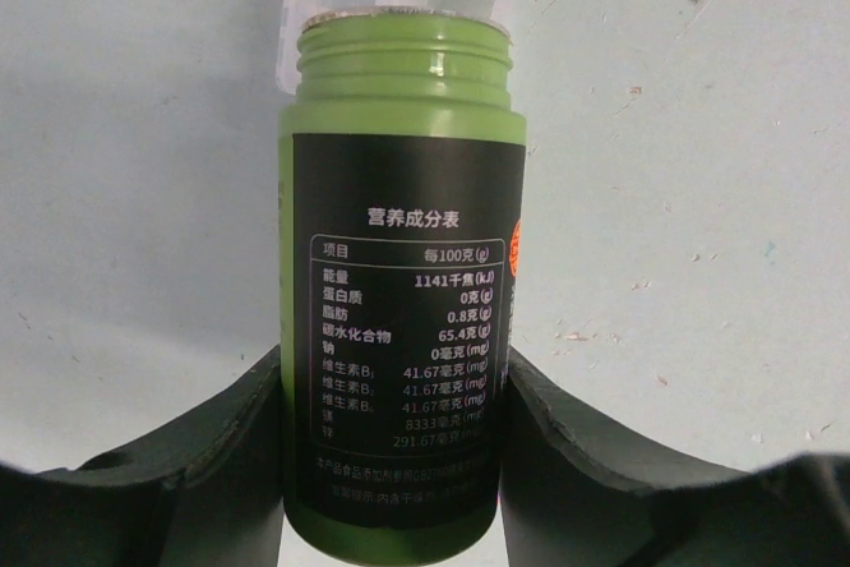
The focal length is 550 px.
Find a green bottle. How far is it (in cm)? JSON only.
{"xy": [403, 132], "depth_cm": 8.8}
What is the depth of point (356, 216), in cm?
9.1
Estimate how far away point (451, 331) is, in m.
0.096
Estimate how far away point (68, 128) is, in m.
0.206
